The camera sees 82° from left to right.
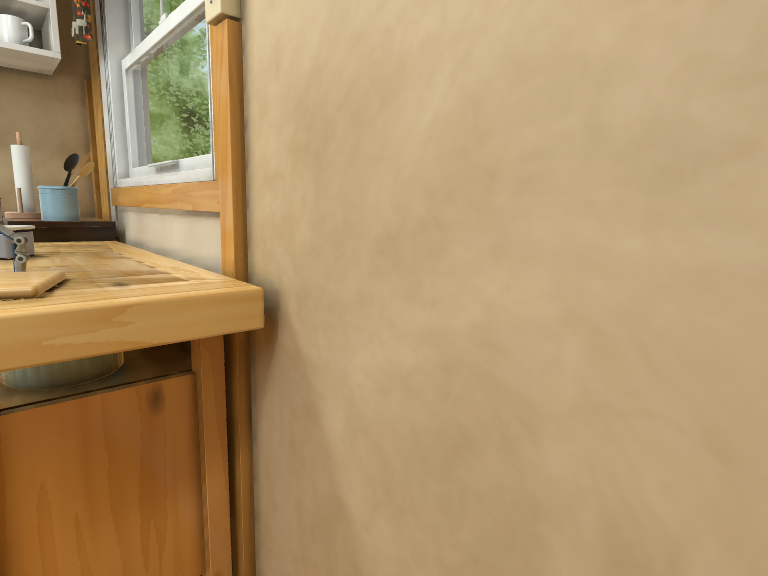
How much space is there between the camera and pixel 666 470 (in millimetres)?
365

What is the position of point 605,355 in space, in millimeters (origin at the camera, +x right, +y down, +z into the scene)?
(195, 60, 393)

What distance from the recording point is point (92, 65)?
173.7 cm

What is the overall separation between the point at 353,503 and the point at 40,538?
57.5 centimetres

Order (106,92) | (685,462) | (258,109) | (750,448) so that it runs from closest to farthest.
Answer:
(750,448) → (685,462) → (258,109) → (106,92)

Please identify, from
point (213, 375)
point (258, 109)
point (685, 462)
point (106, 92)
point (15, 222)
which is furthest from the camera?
point (106, 92)

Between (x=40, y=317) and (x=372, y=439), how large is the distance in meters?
0.477

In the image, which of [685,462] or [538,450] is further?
[538,450]

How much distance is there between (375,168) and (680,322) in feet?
1.292

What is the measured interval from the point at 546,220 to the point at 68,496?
3.068ft

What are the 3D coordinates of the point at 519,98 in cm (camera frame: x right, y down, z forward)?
(13.1, -18.3, 43.0)

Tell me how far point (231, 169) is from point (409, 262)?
1.592ft

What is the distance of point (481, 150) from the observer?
0.468m

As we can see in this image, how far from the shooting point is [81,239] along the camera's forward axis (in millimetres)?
1571

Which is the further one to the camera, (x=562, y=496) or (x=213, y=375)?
(x=213, y=375)

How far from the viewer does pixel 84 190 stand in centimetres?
187.8

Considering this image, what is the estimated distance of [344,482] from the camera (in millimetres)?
724

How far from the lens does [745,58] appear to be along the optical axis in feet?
0.995

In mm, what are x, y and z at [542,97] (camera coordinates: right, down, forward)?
(147, -177, 413)

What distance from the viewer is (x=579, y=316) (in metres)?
0.407

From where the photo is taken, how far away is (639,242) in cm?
36.3

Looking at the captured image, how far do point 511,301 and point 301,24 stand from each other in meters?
0.548

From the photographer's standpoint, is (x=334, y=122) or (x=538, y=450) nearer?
(x=538, y=450)
